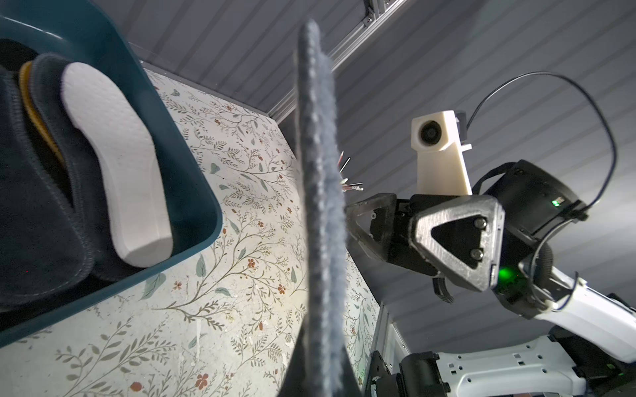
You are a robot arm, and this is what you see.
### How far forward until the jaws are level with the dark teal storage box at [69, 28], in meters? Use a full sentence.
The approach depth from the fingertips to the dark teal storage box at [69, 28] is about 0.285 meters.

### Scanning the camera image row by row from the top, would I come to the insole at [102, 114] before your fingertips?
Yes.

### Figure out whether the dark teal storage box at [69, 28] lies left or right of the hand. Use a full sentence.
The dark teal storage box at [69, 28] lies to the gripper's left.

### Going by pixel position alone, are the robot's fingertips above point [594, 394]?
Yes.

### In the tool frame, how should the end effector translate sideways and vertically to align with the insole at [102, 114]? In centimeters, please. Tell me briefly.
Go 23.9 centimeters left and 5.4 centimeters up.

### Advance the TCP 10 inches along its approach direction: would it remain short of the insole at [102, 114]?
No.

